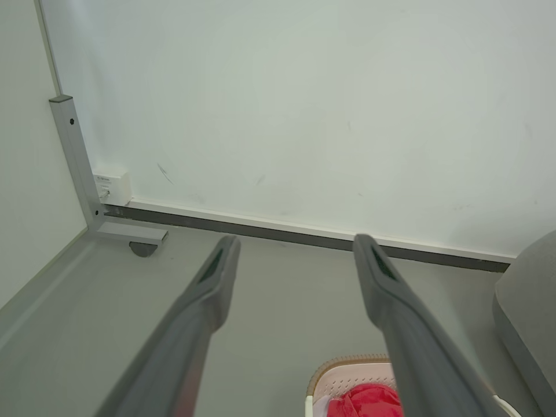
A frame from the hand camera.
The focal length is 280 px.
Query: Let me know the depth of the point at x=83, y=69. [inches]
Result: 26.7
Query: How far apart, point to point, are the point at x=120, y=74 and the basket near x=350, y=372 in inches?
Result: 31.1
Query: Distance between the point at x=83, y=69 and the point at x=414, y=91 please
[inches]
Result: 30.3
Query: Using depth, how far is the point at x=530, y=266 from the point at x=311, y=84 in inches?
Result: 24.0
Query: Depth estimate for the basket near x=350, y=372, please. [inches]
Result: 16.9
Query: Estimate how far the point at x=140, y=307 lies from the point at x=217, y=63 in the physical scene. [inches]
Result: 22.5
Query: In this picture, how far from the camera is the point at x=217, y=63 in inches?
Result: 25.4
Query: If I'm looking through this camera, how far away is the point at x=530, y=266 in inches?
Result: 21.4
